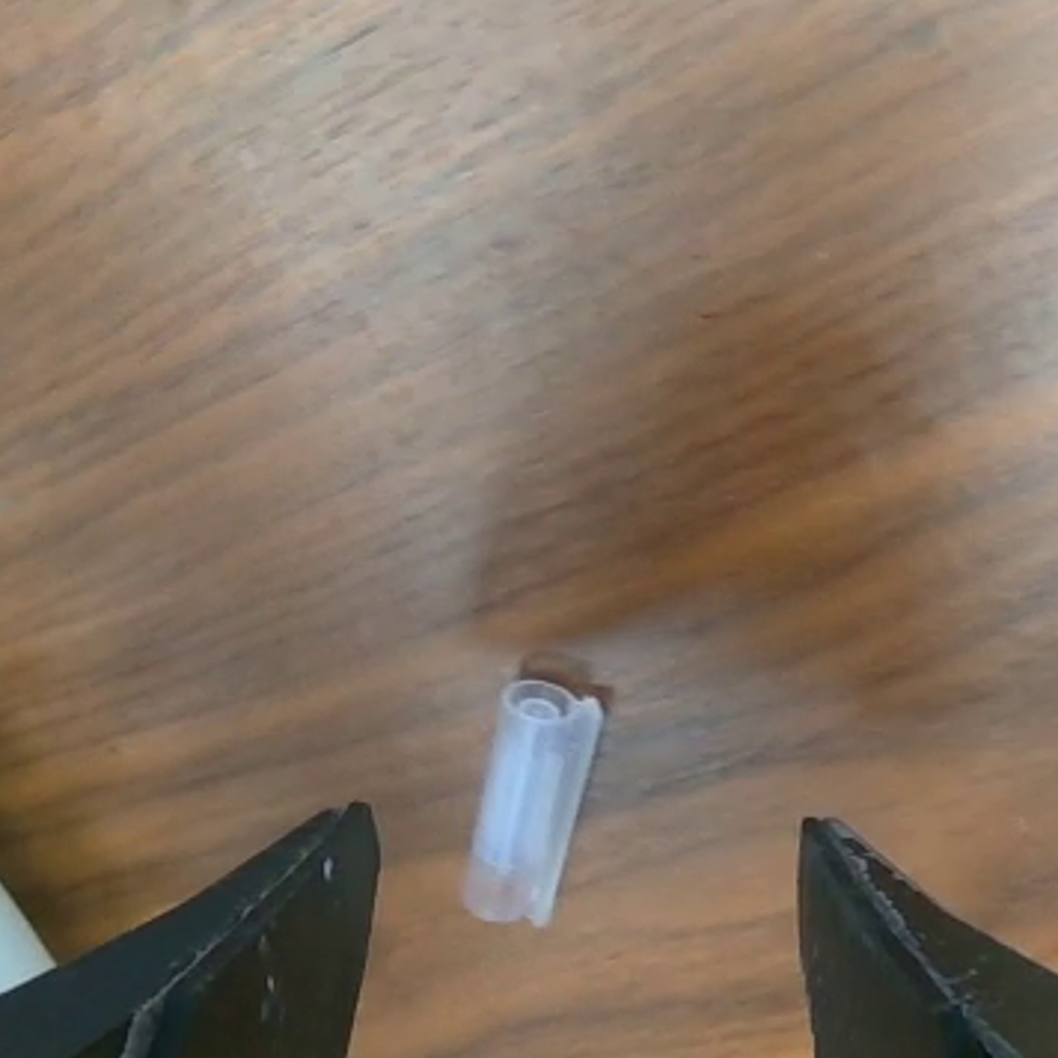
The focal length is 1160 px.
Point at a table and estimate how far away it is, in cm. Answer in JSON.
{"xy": [1014, 370], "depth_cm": 14.3}
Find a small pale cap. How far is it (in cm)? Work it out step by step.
Location: (530, 800)
Edge pixels: (484, 792), (577, 811)
Size in the image = sqrt((577 - 484)^2 + (811 - 792)^2) = 95 px
Physical size ≈ 1.5 cm
Distance from the camera = focal length * physical size / size in the image = 1160 * 1.5 / 95 = 18.3 cm
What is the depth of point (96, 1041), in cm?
7.6
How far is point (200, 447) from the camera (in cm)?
16.5
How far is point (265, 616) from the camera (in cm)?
17.7
